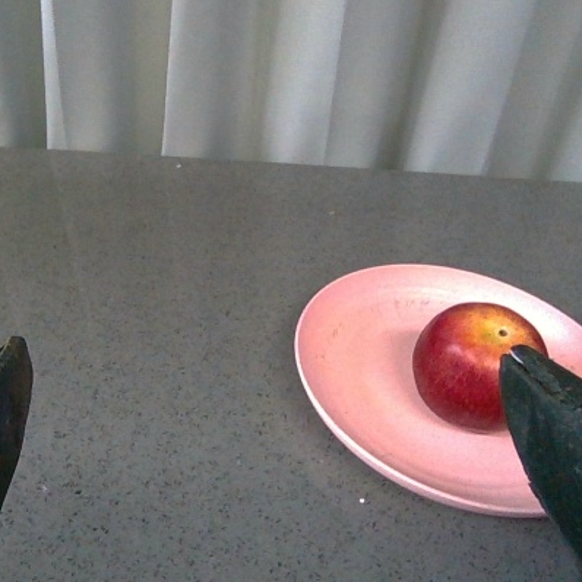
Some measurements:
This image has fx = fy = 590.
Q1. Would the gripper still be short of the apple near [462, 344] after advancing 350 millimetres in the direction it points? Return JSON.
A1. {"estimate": false}

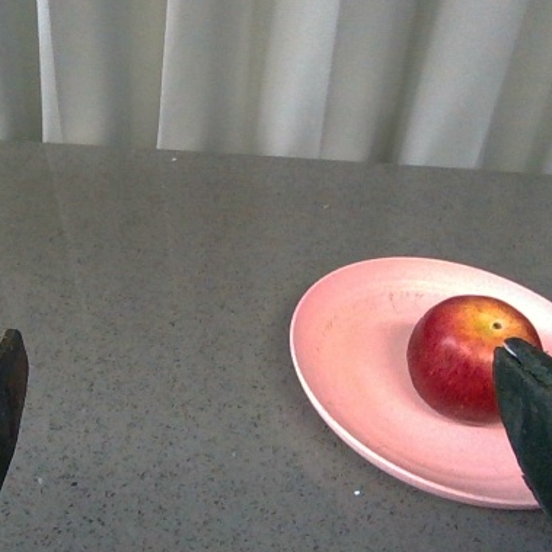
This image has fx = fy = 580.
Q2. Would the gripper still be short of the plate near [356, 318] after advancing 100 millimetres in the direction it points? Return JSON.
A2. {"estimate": true}

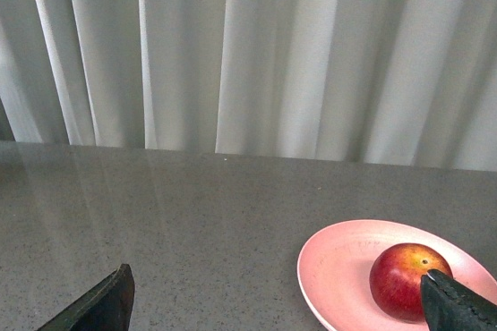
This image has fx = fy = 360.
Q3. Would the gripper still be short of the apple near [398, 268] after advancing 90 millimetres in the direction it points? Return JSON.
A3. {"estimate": true}

